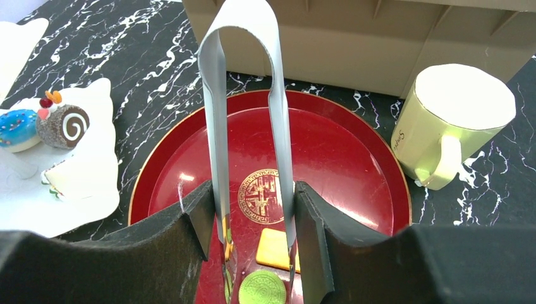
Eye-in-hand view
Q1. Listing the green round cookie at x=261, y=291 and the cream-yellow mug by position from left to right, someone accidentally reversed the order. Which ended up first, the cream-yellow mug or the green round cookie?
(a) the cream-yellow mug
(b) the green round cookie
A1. a

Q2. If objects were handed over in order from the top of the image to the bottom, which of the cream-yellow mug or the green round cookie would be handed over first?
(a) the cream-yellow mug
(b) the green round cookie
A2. a

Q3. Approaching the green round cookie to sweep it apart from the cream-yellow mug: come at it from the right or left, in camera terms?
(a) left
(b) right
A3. b

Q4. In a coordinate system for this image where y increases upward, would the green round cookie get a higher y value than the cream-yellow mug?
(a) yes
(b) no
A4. b

